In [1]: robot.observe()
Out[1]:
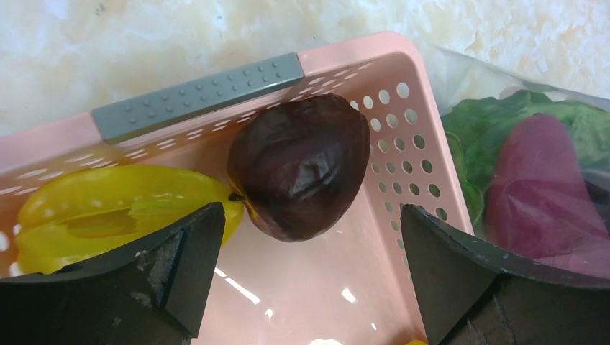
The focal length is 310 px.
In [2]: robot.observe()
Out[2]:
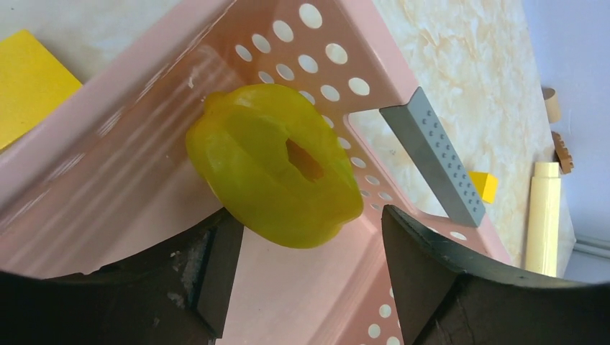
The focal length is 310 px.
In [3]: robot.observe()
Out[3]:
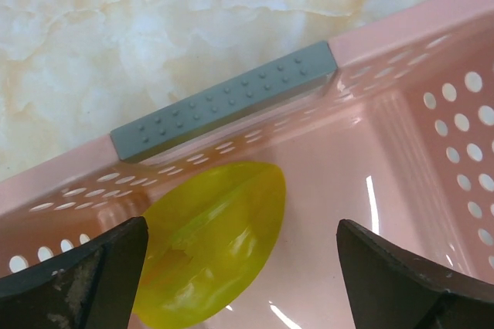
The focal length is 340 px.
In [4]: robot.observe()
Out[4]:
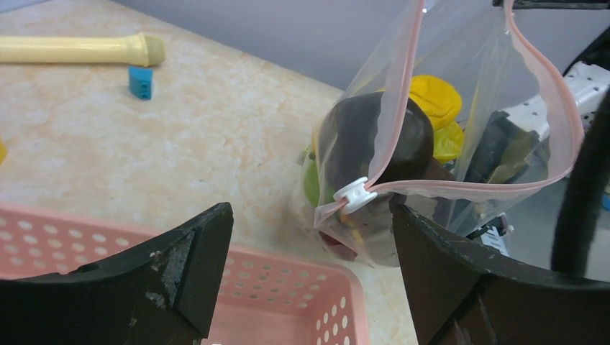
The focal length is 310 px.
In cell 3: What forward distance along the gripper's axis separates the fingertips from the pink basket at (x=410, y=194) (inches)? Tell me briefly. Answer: 1.4 in.
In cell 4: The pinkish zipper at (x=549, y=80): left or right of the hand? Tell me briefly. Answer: That's right.
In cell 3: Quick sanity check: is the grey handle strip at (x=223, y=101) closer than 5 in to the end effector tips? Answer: Yep.
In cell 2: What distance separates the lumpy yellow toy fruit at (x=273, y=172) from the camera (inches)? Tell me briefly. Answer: Approximately 4.4 in.
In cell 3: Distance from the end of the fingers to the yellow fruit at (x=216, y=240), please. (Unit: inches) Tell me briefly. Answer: 0.5 in away.
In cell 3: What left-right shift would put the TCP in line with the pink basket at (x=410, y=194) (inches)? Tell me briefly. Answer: 3.8 in right, more or less.
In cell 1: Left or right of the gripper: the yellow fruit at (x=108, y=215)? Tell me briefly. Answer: That's left.
